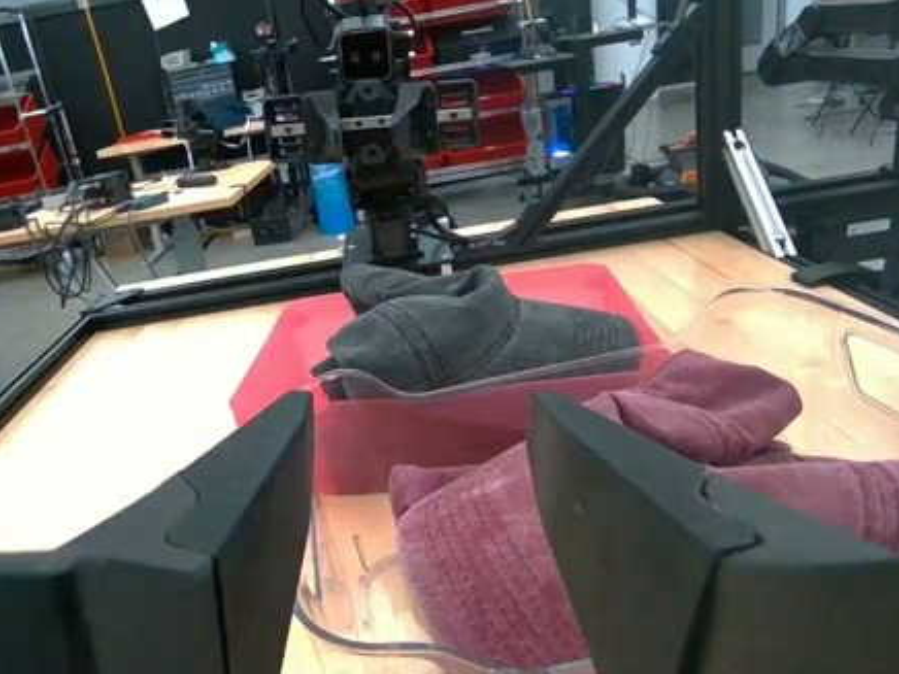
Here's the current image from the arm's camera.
Query: Is the target, the dark grey hat @ <444, 332>, left or right of where the fingers are?
A: right B: left
Result: A
Query: Looking down the gripper's axis, how far ahead of the tips is the dark grey hat @ <444, 332>?
A: 38 centimetres B: 26 centimetres
Result: B
